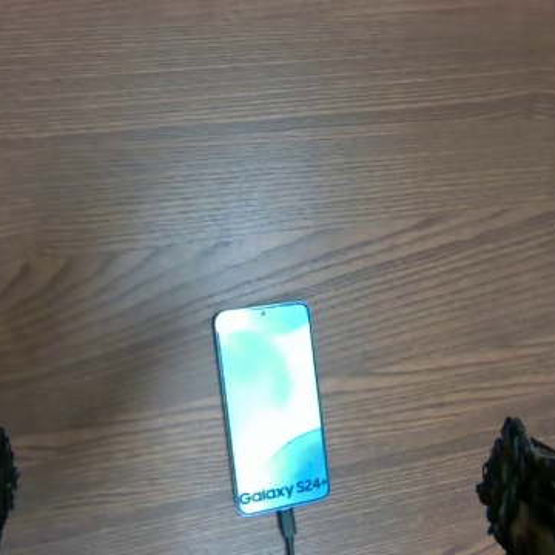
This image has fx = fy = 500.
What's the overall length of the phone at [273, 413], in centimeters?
Around 15.7 centimeters
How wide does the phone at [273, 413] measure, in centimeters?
Around 7.4 centimeters
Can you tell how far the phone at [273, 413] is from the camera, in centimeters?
Around 39.0 centimeters
